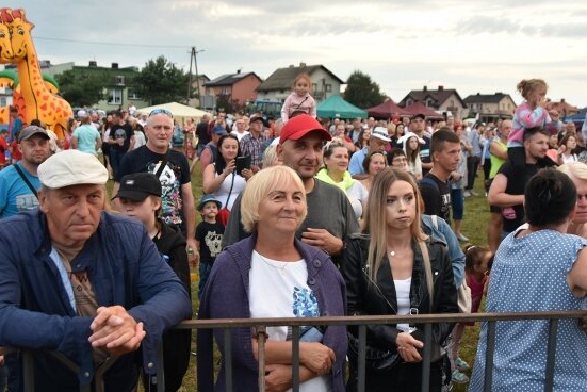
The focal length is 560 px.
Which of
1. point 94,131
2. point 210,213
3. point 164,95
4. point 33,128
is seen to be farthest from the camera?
point 164,95

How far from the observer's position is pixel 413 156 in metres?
8.66

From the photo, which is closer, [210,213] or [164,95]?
[210,213]

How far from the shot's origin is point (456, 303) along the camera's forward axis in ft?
9.65

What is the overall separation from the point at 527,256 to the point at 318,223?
126cm

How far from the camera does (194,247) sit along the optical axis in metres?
5.32

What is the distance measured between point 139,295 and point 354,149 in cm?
836

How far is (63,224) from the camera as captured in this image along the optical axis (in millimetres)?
2128

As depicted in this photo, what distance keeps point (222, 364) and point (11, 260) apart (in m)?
0.95

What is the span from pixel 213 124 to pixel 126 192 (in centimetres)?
1425

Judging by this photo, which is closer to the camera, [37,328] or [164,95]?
[37,328]

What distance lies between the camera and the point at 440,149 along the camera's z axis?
5008mm

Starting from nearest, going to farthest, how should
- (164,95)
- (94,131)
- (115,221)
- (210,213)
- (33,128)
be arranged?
(115,221) → (33,128) → (210,213) → (94,131) → (164,95)

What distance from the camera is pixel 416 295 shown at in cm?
282

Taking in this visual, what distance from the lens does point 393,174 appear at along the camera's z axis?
3034 mm

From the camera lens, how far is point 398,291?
2823 millimetres

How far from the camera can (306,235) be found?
3.24m

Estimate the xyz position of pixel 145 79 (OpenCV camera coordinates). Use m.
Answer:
(-17.69, -13.93, 67.67)

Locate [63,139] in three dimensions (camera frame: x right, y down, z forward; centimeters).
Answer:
(-655, -162, 1614)

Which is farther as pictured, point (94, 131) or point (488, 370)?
point (94, 131)

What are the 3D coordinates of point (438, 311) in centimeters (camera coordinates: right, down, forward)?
(75, 60, 291)

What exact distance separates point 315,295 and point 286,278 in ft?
0.51

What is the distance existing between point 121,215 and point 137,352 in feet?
1.89
